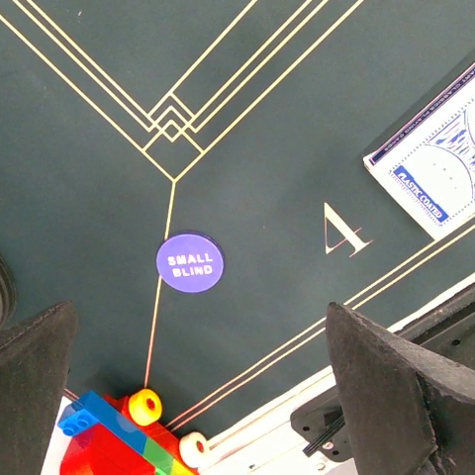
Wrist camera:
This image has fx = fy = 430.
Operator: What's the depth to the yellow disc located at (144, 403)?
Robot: 0.349 m.
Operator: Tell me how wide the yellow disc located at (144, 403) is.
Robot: 0.027 m.
